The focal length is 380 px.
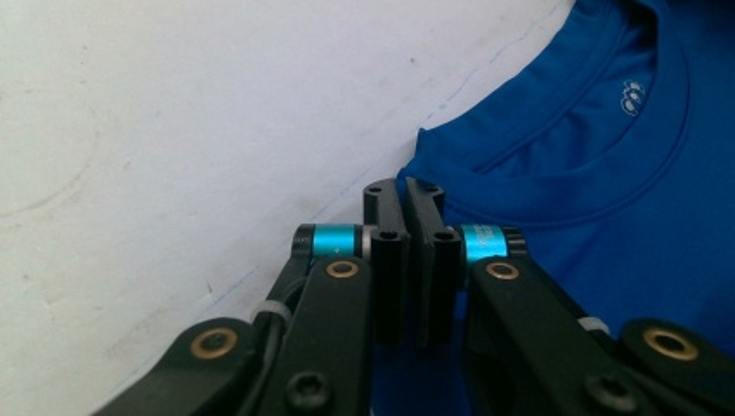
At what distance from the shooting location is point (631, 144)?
0.126 meters

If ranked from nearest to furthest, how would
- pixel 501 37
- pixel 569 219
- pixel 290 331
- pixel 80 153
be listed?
pixel 290 331, pixel 569 219, pixel 80 153, pixel 501 37

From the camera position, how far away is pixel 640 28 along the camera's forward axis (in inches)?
5.95

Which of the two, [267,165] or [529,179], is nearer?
[529,179]

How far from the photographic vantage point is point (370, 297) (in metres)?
0.067

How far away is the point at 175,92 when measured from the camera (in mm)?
137

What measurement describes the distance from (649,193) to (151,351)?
0.494 feet

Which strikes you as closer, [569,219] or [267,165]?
[569,219]

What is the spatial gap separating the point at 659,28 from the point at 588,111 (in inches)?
2.12

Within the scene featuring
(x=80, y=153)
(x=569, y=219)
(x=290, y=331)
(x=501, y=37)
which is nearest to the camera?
(x=290, y=331)

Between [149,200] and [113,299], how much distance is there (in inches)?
1.23

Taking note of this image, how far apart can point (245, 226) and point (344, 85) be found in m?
0.064

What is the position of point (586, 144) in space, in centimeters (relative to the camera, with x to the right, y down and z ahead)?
(7.2, -2.1, 12.3)

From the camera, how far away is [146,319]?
0.102 meters

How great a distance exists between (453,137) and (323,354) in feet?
0.295

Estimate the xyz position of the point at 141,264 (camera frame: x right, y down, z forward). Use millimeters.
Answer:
(-66, 16, 109)

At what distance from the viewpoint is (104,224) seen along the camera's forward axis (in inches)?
4.48

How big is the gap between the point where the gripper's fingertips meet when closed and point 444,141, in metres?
0.026

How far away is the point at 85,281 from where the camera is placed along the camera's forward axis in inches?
4.18

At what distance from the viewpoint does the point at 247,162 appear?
125 millimetres

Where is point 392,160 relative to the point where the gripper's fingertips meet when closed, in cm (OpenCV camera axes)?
(-0.1, -1.8, 1.5)

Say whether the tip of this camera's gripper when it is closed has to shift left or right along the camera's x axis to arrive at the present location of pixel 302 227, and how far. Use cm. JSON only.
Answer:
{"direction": "left", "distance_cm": 2.5}

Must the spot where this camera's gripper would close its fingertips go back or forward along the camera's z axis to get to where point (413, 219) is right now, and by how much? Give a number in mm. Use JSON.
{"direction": "back", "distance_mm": 23}

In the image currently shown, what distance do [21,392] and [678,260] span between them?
0.179 m

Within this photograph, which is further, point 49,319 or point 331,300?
point 49,319

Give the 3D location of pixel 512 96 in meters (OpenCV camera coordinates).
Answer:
(0.052, -0.040, 0.136)

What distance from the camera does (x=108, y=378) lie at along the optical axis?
0.314 ft
